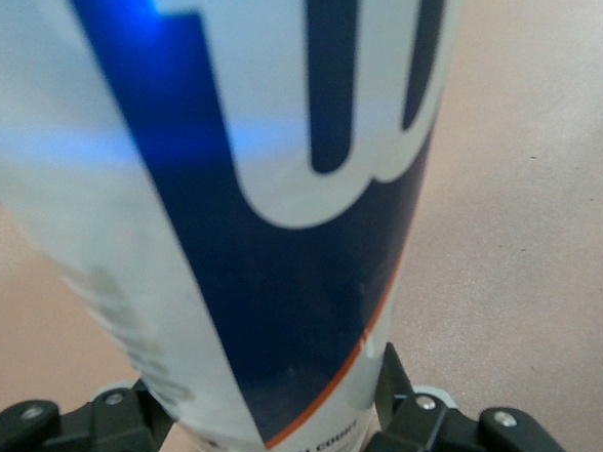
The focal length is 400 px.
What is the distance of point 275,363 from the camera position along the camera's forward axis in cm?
7.5

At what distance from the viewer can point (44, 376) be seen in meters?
0.219

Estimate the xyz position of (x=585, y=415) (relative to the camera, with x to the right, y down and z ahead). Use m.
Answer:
(0.121, 0.081, 0.167)

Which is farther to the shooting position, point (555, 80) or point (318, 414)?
point (555, 80)

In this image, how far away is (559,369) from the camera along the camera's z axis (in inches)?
7.12

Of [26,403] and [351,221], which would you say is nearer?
[351,221]

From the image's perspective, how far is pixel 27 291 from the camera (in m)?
0.263

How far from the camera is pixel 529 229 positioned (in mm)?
237

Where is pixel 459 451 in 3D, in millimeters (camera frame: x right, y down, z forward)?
(41, 58, 101)

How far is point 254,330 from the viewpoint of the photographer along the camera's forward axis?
0.221 ft

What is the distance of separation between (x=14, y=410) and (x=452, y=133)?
30.8 centimetres

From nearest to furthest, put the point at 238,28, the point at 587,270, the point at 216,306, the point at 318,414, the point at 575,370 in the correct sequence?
the point at 238,28
the point at 216,306
the point at 318,414
the point at 575,370
the point at 587,270

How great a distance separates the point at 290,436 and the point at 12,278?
0.860ft

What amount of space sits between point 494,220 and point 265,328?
22.0cm

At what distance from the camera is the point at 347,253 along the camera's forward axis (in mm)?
64

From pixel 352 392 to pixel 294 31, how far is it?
0.085 meters

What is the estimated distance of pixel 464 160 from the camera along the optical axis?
28.8cm

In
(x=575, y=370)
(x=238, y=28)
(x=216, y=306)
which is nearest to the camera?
(x=238, y=28)

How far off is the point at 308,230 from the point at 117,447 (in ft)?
0.224

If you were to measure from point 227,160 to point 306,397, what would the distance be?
0.198ft

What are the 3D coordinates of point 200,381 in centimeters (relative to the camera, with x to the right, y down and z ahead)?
(-2.0, 3.1, 8.0)

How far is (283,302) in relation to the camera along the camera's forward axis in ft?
0.213
